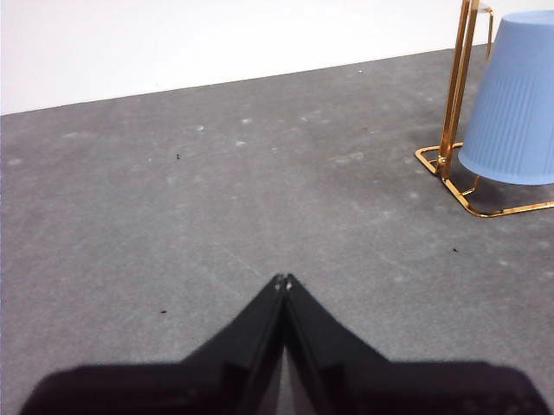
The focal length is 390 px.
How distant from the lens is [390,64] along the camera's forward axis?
69.5 cm

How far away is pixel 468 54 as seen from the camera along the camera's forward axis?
0.319m

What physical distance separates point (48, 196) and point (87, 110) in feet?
0.892

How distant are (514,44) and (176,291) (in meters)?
0.291

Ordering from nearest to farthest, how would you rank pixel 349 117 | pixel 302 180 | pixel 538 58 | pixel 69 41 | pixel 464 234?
pixel 538 58 < pixel 464 234 < pixel 302 180 < pixel 349 117 < pixel 69 41

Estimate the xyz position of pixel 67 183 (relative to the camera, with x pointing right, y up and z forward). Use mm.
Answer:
(-244, 28, 446)

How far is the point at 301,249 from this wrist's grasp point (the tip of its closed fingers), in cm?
18.7

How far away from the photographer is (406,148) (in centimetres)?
44.3

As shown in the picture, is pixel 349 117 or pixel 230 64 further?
pixel 230 64

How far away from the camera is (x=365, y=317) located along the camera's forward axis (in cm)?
25.9

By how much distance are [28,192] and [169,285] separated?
0.821 ft

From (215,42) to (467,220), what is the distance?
0.522 meters

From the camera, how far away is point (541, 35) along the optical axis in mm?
245

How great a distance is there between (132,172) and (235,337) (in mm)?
408

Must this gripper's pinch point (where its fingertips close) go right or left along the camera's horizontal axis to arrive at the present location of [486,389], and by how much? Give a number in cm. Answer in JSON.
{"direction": "right", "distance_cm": 2.7}

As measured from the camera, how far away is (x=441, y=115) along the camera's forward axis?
1.652 ft

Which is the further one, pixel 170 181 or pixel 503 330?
pixel 170 181

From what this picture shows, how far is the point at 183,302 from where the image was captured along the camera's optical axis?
28.5cm

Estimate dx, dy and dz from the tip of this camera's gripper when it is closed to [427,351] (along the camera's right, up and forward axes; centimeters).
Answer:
(8.6, -5.9, 10.2)

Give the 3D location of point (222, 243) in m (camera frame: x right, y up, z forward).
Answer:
(-0.052, -0.030, 0.335)

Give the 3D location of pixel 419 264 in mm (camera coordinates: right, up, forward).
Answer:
(101, -42, 293)

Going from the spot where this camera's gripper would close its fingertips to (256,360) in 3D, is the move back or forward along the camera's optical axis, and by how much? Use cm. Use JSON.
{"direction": "back", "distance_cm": 5.2}

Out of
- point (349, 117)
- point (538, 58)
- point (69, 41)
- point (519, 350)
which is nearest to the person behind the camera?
point (519, 350)

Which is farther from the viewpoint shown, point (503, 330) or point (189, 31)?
point (189, 31)

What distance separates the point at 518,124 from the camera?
0.275 m

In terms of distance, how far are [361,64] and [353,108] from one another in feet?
0.668

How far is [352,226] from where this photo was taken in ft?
1.108
